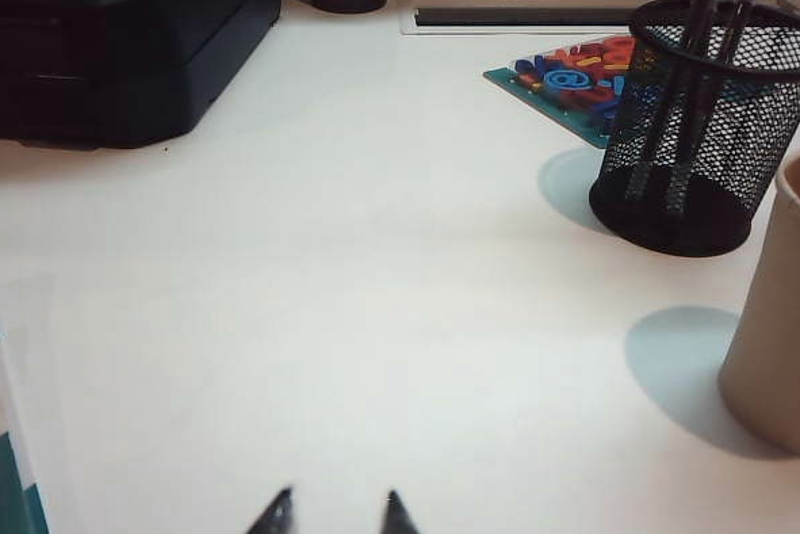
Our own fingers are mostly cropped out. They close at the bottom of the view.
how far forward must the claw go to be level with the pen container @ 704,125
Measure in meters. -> Approx. 0.200 m.
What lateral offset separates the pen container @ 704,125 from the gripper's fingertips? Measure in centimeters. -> I'd say 13.9 cm to the right.
